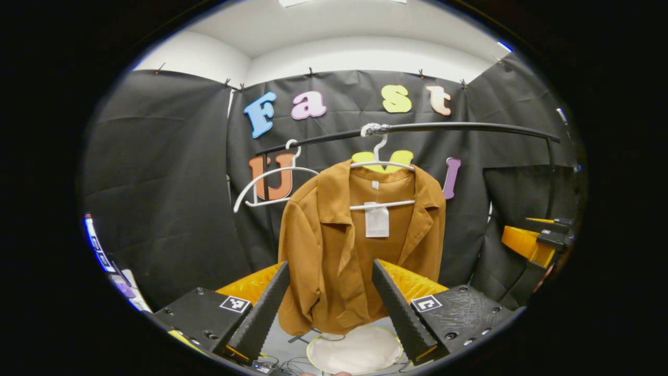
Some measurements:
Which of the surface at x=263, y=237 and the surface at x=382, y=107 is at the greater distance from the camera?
The more distant is the surface at x=263, y=237.
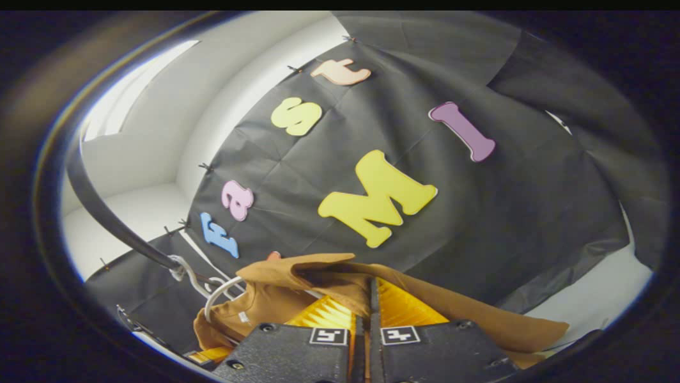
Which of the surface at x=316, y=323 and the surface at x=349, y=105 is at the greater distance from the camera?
The more distant is the surface at x=349, y=105.
